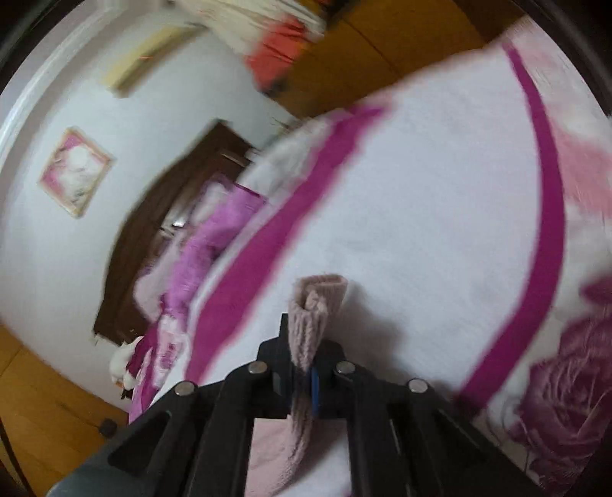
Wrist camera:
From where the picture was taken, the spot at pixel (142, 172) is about 140.3 cm away.
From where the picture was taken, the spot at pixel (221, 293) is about 33.4 cm away.
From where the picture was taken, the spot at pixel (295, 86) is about 133.3 cm away.
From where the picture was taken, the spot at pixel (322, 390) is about 7.4 cm away.
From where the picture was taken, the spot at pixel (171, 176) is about 145.2 cm away.
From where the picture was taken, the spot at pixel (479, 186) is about 8.9 cm away.
